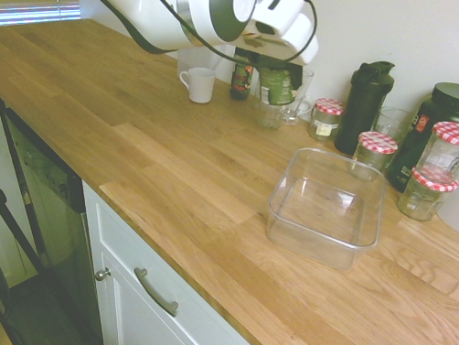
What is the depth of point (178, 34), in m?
0.48
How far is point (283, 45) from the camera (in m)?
0.57
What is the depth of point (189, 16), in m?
0.45
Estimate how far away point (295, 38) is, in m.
0.54
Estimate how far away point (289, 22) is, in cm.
52.2
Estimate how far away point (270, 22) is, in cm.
52.2
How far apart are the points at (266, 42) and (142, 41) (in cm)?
21.6
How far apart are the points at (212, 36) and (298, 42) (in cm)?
15.8
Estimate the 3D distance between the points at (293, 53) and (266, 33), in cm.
5.7
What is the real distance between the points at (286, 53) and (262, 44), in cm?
4.8
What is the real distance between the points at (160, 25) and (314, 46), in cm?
25.3
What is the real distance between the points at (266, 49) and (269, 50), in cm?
0.6
